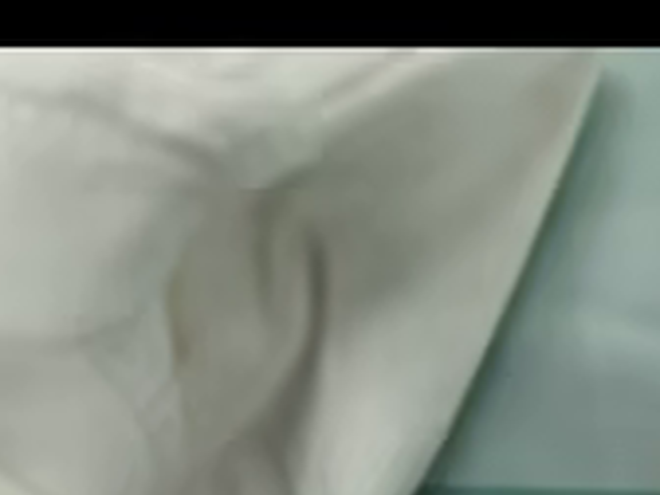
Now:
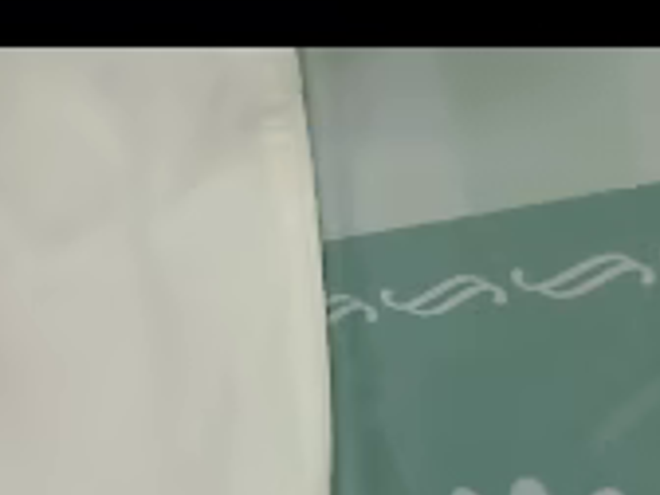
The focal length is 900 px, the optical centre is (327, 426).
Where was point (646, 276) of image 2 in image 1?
out of view
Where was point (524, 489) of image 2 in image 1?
out of view
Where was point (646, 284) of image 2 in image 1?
out of view
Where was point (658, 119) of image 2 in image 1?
out of view
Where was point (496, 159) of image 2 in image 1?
out of view
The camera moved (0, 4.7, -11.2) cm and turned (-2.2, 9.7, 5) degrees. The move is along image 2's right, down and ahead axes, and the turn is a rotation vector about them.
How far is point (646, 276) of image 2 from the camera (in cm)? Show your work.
In image 1: out of view, so can't triangulate
Depth ≈ 22.1 cm
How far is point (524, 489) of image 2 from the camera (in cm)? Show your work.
In image 1: out of view, so can't triangulate
Depth ≈ 26.2 cm
